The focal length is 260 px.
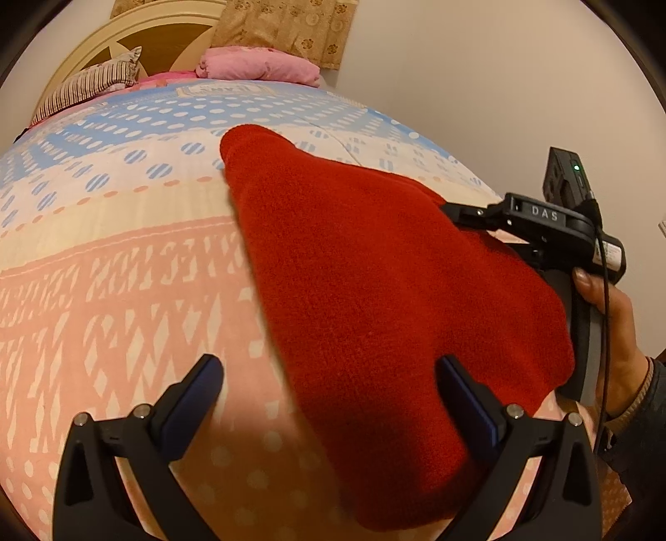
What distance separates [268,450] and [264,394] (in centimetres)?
2.5

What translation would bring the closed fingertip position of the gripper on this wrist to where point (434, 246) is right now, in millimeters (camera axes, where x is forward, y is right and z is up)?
(19, 70, 58)

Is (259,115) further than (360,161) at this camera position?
Yes

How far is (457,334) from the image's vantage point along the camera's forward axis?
119mm

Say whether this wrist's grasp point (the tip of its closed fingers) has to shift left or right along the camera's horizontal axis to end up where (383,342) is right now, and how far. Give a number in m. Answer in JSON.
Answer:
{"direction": "right", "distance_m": 0.022}

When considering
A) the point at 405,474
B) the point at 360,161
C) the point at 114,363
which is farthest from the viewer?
the point at 360,161

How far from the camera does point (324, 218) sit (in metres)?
0.119

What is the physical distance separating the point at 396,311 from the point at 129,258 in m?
0.160

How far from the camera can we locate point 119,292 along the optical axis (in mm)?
111

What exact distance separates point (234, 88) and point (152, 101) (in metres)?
0.279

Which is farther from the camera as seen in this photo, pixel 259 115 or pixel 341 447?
pixel 259 115

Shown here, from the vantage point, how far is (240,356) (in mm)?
110

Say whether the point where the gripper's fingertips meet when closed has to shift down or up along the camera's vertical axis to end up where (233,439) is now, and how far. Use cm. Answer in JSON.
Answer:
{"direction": "down", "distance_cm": 2.9}

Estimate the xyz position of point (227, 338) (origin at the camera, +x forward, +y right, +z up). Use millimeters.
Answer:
(114, -47, -27)

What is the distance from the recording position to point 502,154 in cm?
90.6

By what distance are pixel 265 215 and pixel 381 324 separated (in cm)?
8.0

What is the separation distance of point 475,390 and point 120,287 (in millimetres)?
183

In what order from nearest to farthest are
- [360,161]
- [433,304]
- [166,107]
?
[433,304], [360,161], [166,107]

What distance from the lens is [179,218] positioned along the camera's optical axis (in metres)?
0.162

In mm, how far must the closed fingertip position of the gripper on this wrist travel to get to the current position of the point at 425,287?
64

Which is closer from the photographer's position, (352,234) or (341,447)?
(341,447)

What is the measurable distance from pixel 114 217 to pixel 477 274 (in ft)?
0.880

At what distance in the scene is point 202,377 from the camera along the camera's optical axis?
84 mm

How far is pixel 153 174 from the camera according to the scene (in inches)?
7.51

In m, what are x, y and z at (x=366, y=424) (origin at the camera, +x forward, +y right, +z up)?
(0.076, 0.014, -0.049)

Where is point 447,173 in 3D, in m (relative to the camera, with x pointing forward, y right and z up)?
(0.400, 0.226, 0.202)

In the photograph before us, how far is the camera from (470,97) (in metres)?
0.895
